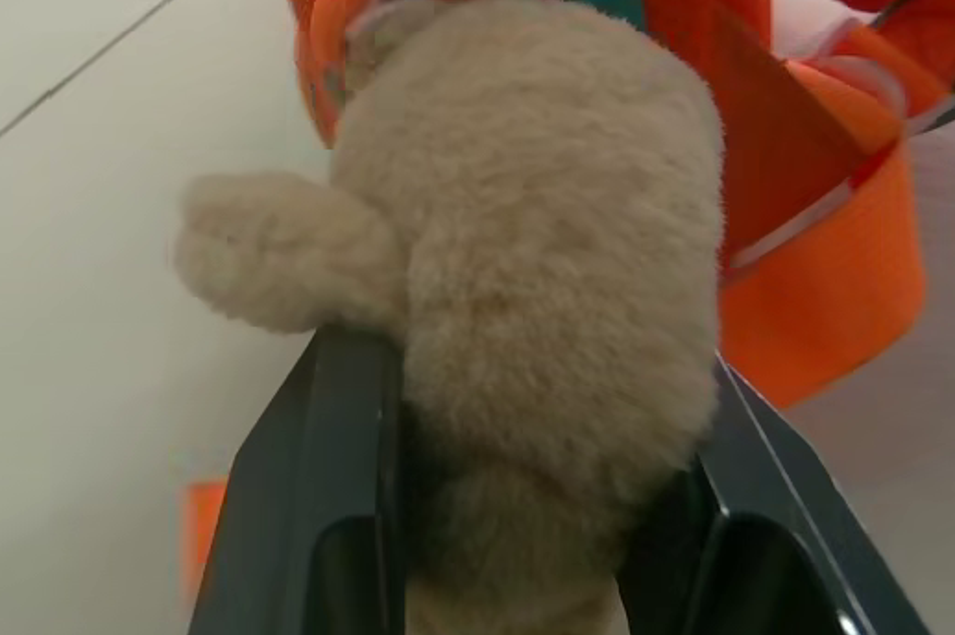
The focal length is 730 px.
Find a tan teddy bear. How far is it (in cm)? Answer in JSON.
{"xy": [518, 215], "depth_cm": 6.7}
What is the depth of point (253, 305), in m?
0.074
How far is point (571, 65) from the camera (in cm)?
7.1
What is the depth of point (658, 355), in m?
0.063
